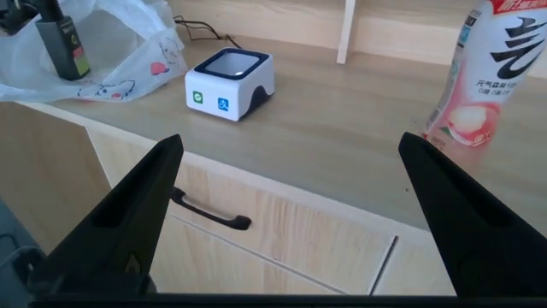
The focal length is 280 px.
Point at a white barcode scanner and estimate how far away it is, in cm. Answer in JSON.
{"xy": [228, 83], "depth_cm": 37.1}
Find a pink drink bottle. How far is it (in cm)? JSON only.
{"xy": [483, 77], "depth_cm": 25.1}
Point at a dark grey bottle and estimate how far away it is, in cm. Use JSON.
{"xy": [62, 38], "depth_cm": 46.0}
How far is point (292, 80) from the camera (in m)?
0.526
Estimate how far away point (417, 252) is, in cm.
28.9
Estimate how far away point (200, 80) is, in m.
0.388
